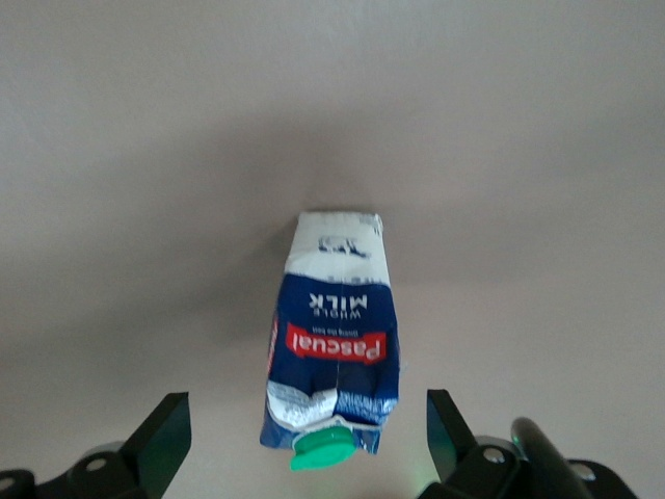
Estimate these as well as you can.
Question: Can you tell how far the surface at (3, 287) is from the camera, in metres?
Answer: about 0.385 m

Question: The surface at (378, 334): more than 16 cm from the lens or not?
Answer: yes

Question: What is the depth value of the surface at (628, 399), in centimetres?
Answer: about 46.9 cm

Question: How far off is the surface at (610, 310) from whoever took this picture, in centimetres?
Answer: about 41.5 cm

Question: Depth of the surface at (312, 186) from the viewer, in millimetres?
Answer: about 352 mm

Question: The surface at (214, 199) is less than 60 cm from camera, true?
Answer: yes

